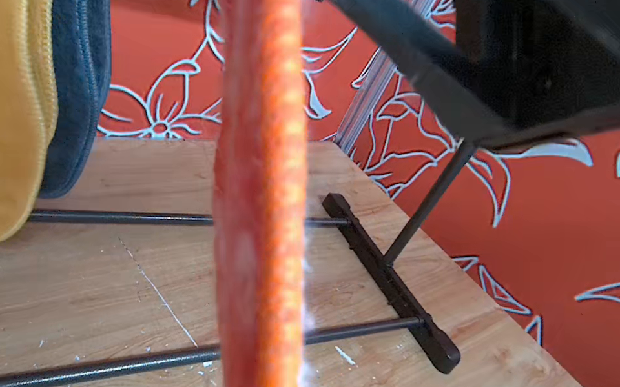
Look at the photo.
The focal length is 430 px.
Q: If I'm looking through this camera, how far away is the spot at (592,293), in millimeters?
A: 740 mm
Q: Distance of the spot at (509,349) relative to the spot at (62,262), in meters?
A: 0.614 m
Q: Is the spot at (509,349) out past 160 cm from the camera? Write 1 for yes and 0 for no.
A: 0
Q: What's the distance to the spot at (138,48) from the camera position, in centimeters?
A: 57.8 cm
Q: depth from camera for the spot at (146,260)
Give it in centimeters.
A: 45.9 cm
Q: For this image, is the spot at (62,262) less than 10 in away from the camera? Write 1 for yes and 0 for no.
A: 0
